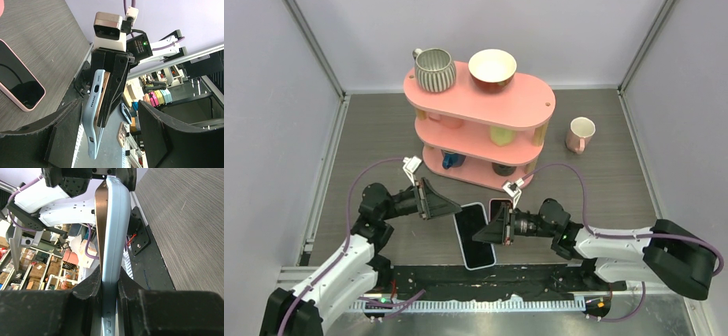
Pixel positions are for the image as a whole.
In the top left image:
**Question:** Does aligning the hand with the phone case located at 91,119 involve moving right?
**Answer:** no

